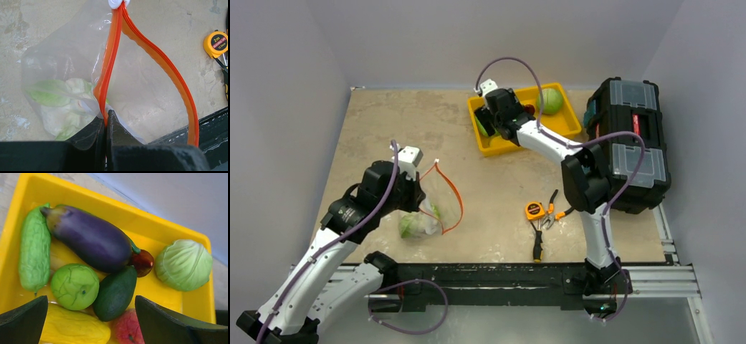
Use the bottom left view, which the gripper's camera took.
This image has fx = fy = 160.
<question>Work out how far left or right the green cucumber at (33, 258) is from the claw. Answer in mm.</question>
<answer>left: 74 mm</answer>
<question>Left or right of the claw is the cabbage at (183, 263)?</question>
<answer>right</answer>
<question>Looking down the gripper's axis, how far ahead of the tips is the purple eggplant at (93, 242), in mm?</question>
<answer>88 mm</answer>
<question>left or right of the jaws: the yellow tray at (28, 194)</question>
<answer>left</answer>
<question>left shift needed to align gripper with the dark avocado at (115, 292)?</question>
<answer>no</answer>
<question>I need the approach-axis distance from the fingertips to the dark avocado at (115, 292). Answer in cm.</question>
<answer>5.2 cm</answer>
